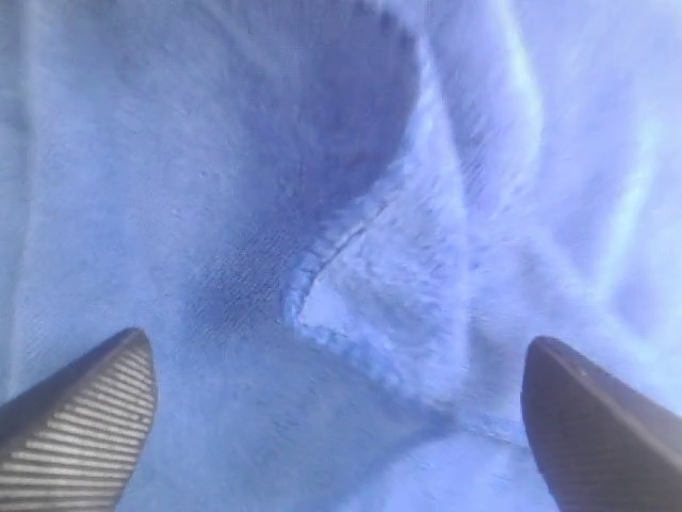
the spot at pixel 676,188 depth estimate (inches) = 5.4
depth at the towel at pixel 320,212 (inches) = 5.4
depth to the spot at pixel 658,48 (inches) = 5.1
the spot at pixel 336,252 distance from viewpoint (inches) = 5.5
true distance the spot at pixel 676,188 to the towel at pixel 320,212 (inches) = 3.6
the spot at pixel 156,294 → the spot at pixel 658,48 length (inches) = 5.6
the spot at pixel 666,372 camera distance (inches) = 5.8
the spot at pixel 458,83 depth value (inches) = 5.1
